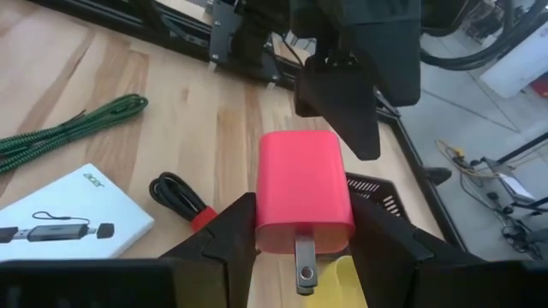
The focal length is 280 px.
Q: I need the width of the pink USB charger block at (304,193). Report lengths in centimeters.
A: 3.1 centimeters
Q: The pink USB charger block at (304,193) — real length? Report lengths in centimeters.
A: 4.9 centimeters
